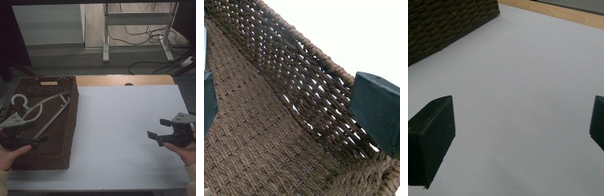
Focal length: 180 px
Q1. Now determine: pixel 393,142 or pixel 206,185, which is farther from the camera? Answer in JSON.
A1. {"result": "pixel 206,185"}

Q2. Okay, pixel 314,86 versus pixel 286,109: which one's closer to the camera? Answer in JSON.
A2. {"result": "pixel 314,86"}

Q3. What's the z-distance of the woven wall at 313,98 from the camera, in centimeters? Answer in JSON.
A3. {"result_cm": 21.2}

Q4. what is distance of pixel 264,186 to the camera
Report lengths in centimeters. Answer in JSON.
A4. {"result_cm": 20.1}

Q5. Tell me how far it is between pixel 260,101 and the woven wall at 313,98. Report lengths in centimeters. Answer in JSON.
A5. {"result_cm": 8.7}

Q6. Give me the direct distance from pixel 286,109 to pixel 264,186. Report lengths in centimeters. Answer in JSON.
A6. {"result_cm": 10.7}

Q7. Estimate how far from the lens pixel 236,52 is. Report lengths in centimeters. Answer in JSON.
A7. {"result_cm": 29.4}

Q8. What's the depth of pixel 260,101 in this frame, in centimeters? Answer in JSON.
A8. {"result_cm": 25.8}

